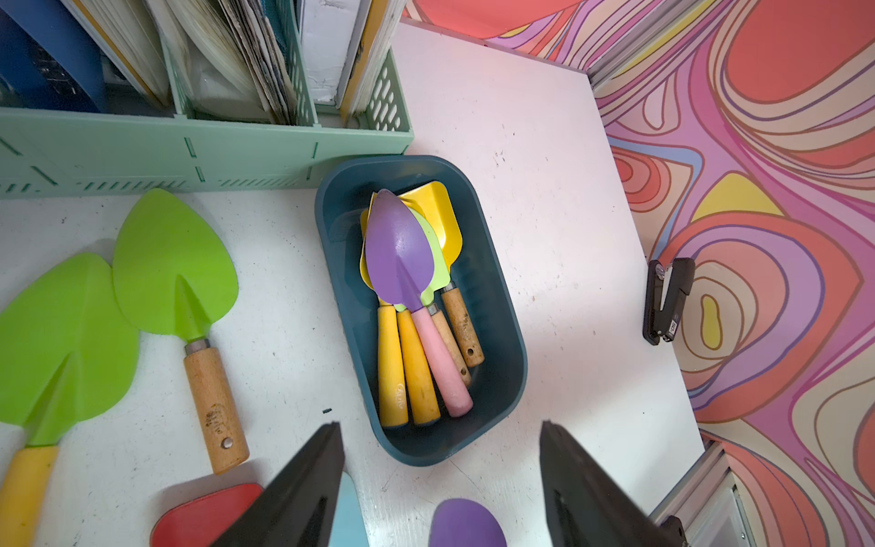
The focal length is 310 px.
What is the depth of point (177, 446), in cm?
21.9
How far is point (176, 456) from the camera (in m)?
0.217
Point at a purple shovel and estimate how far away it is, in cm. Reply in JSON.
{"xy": [399, 259], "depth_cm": 28.4}
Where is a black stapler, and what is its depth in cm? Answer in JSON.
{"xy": [663, 302], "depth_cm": 53.3}
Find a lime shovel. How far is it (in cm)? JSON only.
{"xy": [174, 276], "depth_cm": 23.2}
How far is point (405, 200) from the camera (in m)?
0.314
